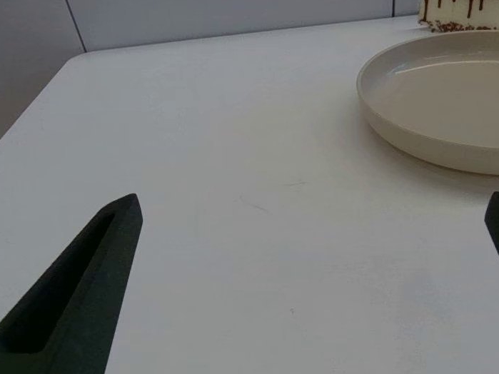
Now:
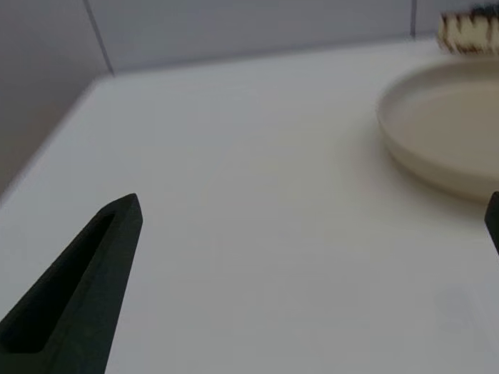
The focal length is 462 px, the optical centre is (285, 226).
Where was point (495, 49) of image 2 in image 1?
[475, 25]
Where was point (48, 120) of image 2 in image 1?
[21, 101]
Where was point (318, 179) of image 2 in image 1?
[298, 154]
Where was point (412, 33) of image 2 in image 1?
[392, 15]
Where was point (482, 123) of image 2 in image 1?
[463, 98]
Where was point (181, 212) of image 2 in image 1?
[158, 188]
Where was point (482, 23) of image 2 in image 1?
[464, 1]
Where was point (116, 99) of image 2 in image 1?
[90, 78]
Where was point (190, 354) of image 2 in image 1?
[166, 329]
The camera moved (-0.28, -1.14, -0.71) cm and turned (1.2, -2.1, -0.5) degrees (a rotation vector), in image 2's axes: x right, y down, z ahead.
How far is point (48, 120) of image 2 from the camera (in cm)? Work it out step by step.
Same point in image 1: (21, 101)
Lens distortion: small
Without the rotation = (21, 101) rotated by (-1.2, 2.1, 0.5) degrees = (45, 112)
Parallax in y = 112 - 120 = -8 px, too small to triangulate
Depth ≈ 65.8 cm
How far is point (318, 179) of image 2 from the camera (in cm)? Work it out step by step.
Same point in image 1: (298, 154)
Lens distortion: small
Without the rotation = (298, 154) rotated by (-1.2, 2.1, 0.5) degrees = (315, 164)
Parallax in y = 164 - 179 = -15 px
Pixels from centre = 164 - 226 = -62 px
Depth = (focal length * move down - pixels from centre * move ahead) / parallax = (462 * (-1.14) - (-62) * (-0.71)) / (-15) = (-526.68 - 44.02) / (-15) = -570.7 / (-15) = 38.0 cm
